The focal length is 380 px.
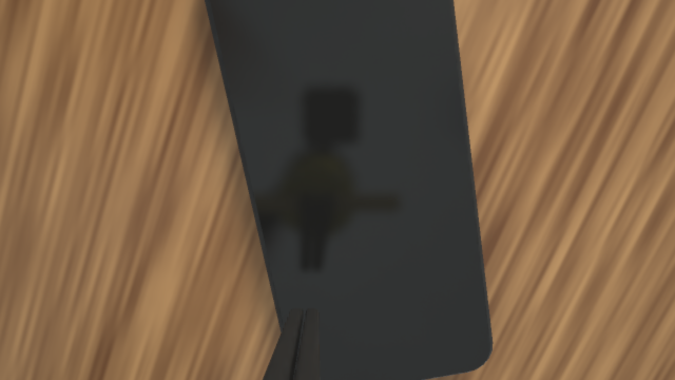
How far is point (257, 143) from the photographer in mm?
124

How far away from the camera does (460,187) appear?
0.13 meters

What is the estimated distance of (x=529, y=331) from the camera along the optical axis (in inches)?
5.81

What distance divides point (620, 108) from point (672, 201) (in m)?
0.04

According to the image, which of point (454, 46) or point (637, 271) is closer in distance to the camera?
point (454, 46)

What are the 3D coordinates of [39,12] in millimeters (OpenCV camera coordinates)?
(-97, -58, 123)

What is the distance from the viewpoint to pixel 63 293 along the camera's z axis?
141 millimetres

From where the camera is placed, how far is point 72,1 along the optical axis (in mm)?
123

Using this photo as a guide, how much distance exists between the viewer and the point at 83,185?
0.13 metres

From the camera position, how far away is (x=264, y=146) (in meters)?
0.12

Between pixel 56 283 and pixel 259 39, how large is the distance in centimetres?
11.7

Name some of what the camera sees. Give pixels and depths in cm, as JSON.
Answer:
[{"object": "phone", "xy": [361, 177], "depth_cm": 12.7}]

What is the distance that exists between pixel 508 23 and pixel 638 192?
0.08 meters

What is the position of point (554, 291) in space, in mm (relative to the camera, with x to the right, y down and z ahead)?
(83, 39, 145)

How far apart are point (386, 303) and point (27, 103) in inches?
5.59

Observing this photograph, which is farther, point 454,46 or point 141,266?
point 141,266

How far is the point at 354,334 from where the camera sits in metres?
0.14
